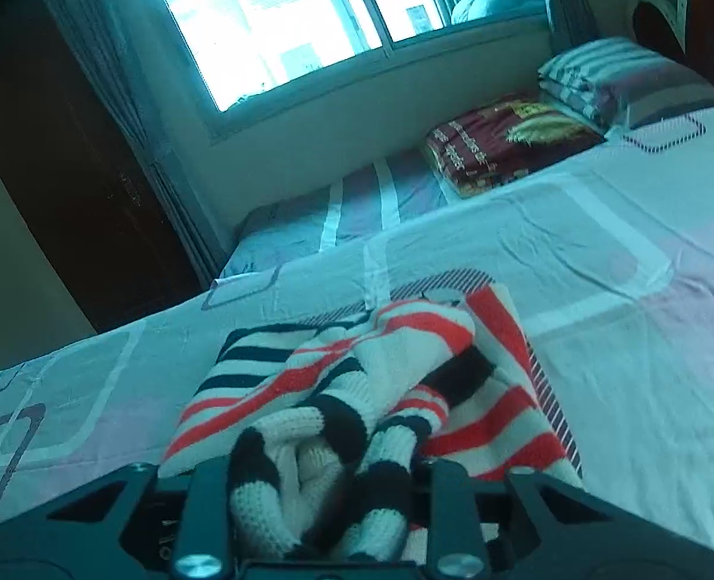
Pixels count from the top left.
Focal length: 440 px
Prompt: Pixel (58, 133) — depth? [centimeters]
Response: approximately 174.5 cm

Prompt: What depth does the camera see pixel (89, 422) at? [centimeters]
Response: approximately 41.8 cm

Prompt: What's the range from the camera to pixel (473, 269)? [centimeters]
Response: approximately 38.8 cm

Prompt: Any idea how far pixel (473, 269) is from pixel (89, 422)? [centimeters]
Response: approximately 44.0 cm

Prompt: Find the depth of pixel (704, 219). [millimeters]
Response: approximately 304 mm

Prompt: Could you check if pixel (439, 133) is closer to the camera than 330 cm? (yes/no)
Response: yes

